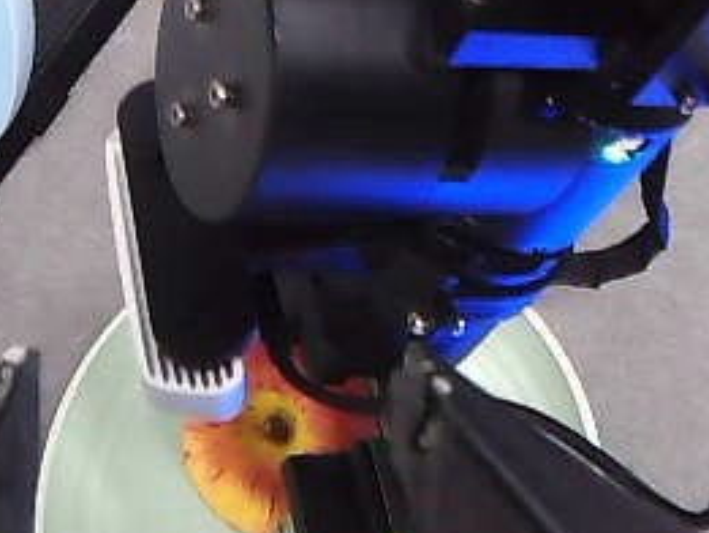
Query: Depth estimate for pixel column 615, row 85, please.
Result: 22.9 cm.
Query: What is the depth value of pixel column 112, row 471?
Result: Somewhere near 47.7 cm.
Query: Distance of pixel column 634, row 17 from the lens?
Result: Somewhere near 22.3 cm.
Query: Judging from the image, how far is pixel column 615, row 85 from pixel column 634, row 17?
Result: Roughly 1.3 cm.
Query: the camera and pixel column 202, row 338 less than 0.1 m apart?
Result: no
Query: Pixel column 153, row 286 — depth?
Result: Roughly 27.9 cm from the viewpoint.
